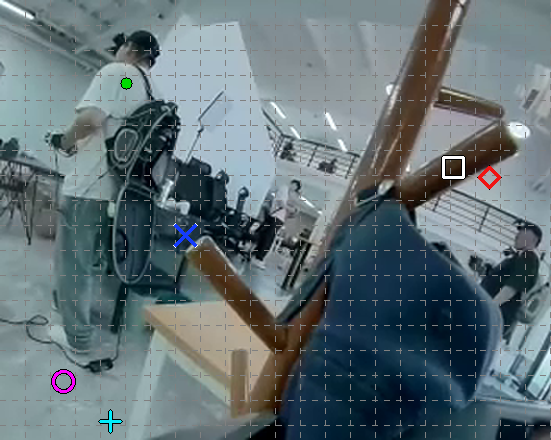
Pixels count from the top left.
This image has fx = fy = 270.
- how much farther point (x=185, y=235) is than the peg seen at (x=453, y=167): 1711 mm
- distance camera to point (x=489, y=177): 5589 mm
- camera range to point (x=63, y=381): 997 mm
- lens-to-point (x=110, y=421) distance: 908 mm
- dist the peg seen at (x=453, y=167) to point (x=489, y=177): 7554 mm
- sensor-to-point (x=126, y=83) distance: 1182 mm
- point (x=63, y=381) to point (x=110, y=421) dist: 337 mm
